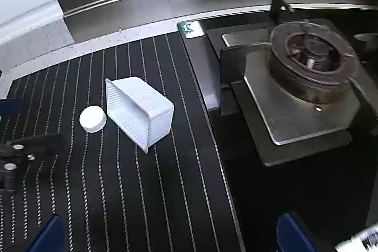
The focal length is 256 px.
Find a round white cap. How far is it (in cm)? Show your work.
Position in the image: (92, 118)
Endpoints: (81, 127), (103, 111)
Size in the image = √((103 − 81)² + (127 − 111)²) = 27 px
Real size ≈ 3.3 cm
Distance from the camera = focal length × real size ÷ size in the image = 256 × 3.3 ÷ 27 = 31.3 cm
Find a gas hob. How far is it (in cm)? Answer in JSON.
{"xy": [306, 82], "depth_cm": 24.2}
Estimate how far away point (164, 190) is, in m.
0.25
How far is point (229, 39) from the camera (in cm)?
33.4
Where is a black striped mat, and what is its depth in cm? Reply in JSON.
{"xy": [128, 248], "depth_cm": 22.3}
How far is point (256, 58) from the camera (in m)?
0.30
